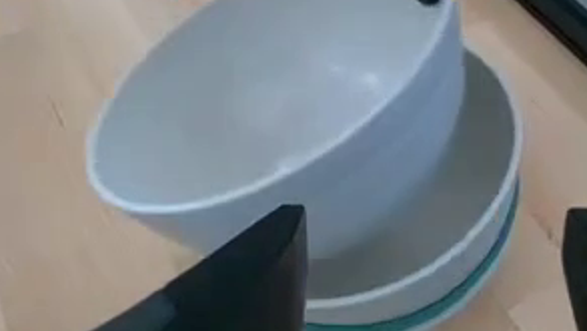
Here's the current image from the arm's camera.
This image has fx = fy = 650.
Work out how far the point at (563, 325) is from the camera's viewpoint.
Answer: Somewhere near 12.9 inches.
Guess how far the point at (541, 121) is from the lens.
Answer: It's roughly 15.5 inches from the lens.
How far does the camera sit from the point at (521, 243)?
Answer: Estimated at 13.9 inches.
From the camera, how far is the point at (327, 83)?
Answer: Close to 12.2 inches.
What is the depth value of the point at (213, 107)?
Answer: Close to 12.4 inches.
